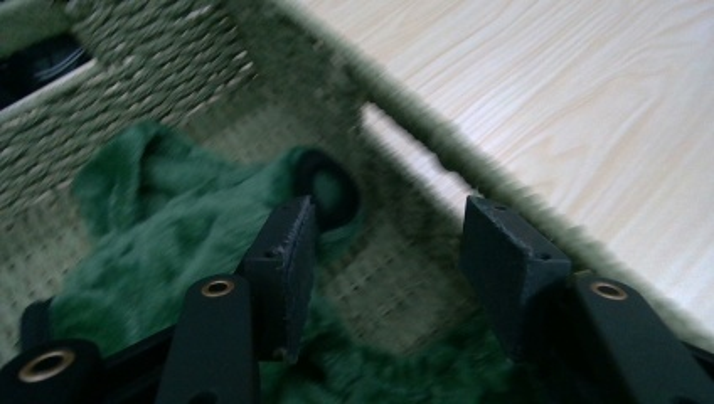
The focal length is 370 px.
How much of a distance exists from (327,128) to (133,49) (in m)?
0.13

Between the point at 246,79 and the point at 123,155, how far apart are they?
0.11 metres

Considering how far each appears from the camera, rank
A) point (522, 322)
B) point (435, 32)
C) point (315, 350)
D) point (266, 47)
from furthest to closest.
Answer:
point (435, 32)
point (266, 47)
point (315, 350)
point (522, 322)

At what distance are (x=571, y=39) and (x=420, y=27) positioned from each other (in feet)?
0.41

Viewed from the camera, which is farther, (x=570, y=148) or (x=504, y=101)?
(x=504, y=101)

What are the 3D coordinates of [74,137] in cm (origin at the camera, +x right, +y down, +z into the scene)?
(-18.8, -4.3, 24.1)

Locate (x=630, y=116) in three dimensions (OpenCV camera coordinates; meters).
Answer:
(0.196, -0.061, 0.260)

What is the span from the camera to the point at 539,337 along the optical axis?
0.07 meters

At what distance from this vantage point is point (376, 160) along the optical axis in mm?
196

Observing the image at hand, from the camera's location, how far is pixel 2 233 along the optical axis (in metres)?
0.25

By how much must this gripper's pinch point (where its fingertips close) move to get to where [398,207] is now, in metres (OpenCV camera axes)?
(0.014, -0.004, 0.097)

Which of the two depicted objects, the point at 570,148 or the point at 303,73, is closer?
the point at 303,73

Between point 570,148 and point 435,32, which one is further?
point 435,32

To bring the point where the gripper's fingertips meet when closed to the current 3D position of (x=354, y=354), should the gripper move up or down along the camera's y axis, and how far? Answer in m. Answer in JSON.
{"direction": "down", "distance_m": 0.070}

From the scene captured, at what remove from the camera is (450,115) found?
0.27 metres

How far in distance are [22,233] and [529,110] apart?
368 millimetres

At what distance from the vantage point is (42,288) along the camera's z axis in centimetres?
22.8

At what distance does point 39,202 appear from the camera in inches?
10.05

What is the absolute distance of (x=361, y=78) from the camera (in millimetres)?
150

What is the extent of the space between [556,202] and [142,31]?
0.28 m

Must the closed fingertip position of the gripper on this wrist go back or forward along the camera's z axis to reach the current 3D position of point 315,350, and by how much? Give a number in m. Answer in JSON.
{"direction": "forward", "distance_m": 0.072}

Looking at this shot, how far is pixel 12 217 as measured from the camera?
0.826 feet

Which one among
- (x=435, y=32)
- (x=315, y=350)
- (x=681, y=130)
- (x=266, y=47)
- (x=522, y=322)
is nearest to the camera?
(x=522, y=322)

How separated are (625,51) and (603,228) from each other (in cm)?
16.3

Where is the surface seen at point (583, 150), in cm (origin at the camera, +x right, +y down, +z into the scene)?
(15.6, -3.6, 25.0)

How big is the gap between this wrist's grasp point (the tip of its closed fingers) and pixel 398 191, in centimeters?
8.4

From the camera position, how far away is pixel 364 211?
237 millimetres
